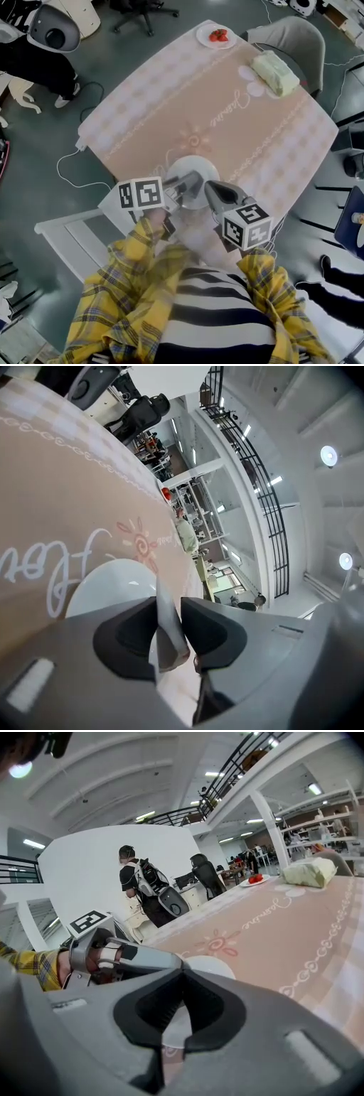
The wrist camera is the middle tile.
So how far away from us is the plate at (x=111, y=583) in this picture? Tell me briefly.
Estimated at 8.4cm.
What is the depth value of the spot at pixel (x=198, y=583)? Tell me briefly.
52.9cm.
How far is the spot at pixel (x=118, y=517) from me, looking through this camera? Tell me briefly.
About 13.4cm from the camera.
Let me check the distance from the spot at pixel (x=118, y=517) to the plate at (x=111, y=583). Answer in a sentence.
It's about 9.5cm.
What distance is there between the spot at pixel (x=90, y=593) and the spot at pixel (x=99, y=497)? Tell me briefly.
About 11.5cm apart.
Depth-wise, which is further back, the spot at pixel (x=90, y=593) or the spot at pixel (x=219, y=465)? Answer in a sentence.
The spot at pixel (x=219, y=465) is the more distant one.
